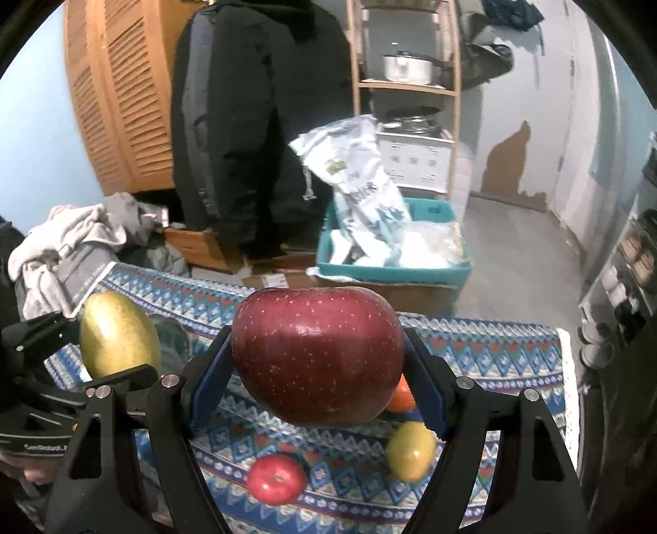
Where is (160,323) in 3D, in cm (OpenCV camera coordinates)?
(-31.0, 11.4, 42.1)

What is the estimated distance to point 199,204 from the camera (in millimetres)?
694

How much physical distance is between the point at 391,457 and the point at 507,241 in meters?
1.277

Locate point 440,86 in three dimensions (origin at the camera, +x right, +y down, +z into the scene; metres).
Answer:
(0.381, -0.555, 0.570)

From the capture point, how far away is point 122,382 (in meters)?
0.102

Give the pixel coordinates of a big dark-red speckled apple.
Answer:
(318,353)

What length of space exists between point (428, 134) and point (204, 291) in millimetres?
769

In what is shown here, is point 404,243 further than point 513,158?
No

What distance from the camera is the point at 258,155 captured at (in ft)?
1.809

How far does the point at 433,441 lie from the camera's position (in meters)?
0.228

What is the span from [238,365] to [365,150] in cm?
59.6

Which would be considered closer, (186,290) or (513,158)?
(186,290)

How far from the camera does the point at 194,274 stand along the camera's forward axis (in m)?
1.087

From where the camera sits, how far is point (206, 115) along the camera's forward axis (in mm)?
497

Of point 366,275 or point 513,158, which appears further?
point 513,158

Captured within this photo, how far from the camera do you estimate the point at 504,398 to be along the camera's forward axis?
5.8 cm

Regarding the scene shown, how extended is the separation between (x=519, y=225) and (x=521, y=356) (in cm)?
125.8

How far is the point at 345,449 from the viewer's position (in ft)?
0.895
